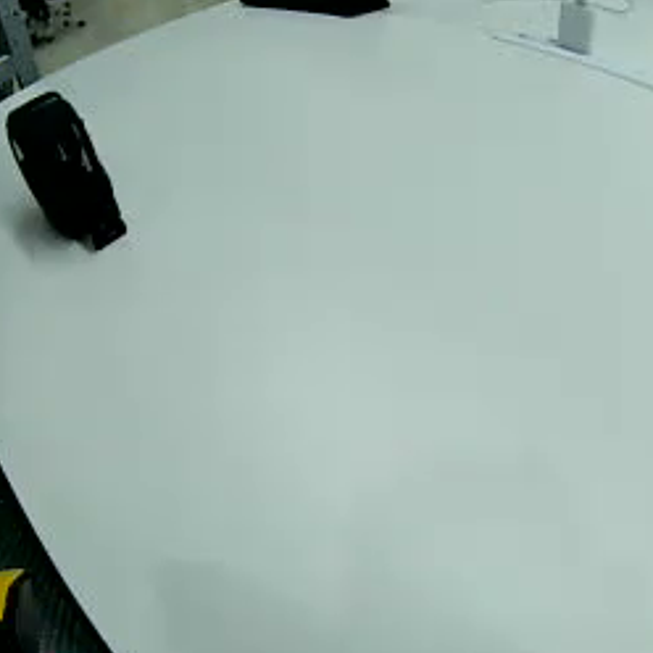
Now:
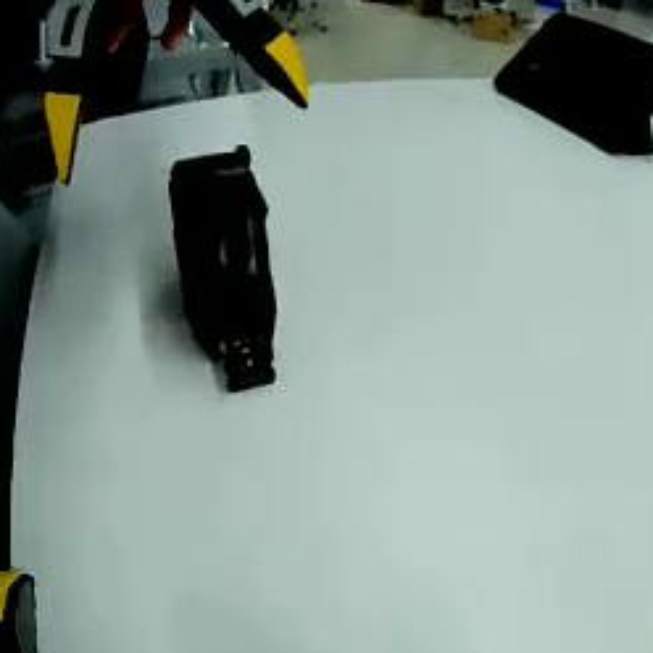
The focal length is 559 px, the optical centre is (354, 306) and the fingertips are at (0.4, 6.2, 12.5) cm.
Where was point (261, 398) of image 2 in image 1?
[124, 247]
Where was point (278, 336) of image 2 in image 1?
[118, 199]
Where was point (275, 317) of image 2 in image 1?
[112, 188]
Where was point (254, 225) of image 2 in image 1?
[77, 129]
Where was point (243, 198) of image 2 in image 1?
[63, 113]
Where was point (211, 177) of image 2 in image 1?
[34, 112]
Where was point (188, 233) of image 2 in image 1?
[28, 153]
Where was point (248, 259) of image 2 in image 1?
[81, 155]
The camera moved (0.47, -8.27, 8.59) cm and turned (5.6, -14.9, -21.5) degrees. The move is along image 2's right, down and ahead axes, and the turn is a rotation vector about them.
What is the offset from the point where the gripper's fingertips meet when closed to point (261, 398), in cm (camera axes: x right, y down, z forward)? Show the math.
Same point in image 1: (124, 247)
Lens distortion: too large to triangulate
Depth ≈ 26.1 cm
Right of the camera = (x − centre x) × depth ÷ focal length = (261 − 354) × 26.1 ÷ 559 = -4.3 cm
Down from the camera = (y − centre y) × depth ÷ focal length = (398 − 306) × 26.1 ÷ 559 = 4.3 cm
From the fingertips = (right, down, depth) − fingertips = (-4.3, 4.3, 26.1) − (0.4, 6.2, 12.5) = (-4.7, -1.9, 13.6) cm
If I closed now, would that point be between the fingertips? no
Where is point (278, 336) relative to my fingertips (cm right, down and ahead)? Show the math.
Same point in image 1: (118, 199)
Lens distortion: too large to triangulate
Depth ≈ 29.3 cm
Right of the camera = (x − centre x) × depth ÷ focal length = (278 − 354) × 29.3 ÷ 559 = -4.0 cm
Down from the camera = (y − centre y) × depth ÷ focal length = (336 − 306) × 29.3 ÷ 559 = 1.6 cm
From the fingertips = (right, down, depth) − fingertips = (-4.0, 1.6, 29.3) − (0.4, 6.2, 12.5) = (-4.4, -4.6, 16.8) cm
If I closed now, would that point be between the fingertips? no
